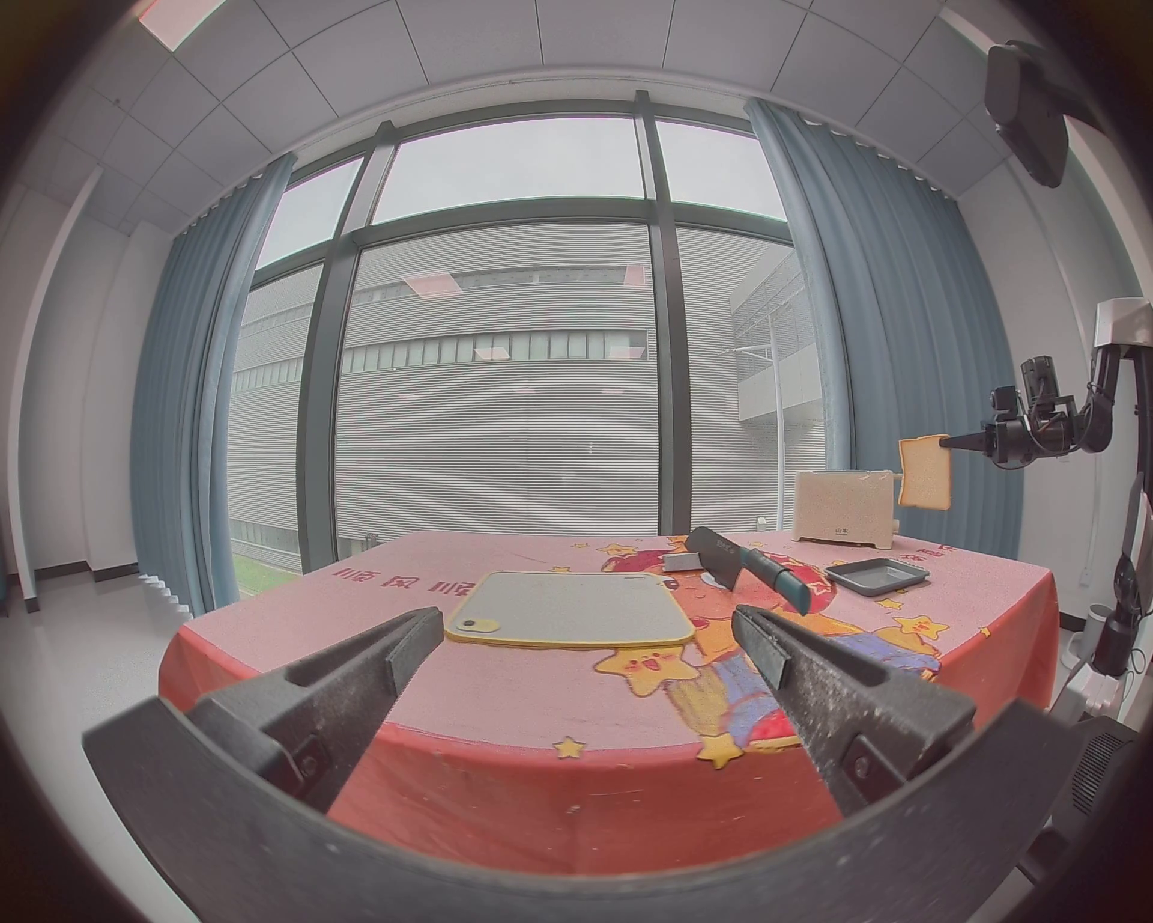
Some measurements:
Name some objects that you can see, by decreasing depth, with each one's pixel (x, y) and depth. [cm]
- beige toaster: [849, 507]; 53.3 cm
- white cutting board: [571, 610]; 33.8 cm

